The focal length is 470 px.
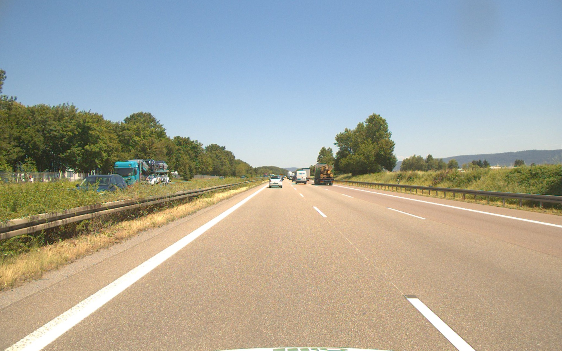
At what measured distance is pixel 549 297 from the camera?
6101 millimetres

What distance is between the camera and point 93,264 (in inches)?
323

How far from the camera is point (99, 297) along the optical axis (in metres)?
5.91

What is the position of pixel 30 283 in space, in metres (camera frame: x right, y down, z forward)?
(-3.68, 1.53, 6.82)

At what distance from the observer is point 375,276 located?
7.23 meters

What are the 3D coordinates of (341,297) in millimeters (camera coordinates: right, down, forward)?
(700, 1502, 5941)

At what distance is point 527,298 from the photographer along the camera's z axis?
607 centimetres

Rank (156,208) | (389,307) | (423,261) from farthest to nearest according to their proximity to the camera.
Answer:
(156,208)
(423,261)
(389,307)

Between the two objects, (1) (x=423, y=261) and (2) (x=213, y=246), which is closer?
(1) (x=423, y=261)

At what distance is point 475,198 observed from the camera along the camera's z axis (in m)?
31.9

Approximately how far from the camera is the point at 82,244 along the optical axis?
389 inches

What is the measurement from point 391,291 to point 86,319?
12.3 feet

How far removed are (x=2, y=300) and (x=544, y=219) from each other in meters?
18.0

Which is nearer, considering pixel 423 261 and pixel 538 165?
pixel 423 261

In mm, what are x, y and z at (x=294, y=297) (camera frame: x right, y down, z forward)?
(111, 1497, 5941)

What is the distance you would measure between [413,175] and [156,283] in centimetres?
5547

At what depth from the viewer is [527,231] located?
13.8 metres

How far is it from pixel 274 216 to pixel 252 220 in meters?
1.83

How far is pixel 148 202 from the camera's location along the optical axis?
1657 cm

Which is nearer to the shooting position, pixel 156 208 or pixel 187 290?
pixel 187 290

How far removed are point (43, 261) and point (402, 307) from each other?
19.3ft

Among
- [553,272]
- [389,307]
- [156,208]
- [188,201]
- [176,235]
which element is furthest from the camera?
[188,201]

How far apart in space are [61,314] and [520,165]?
36204 millimetres
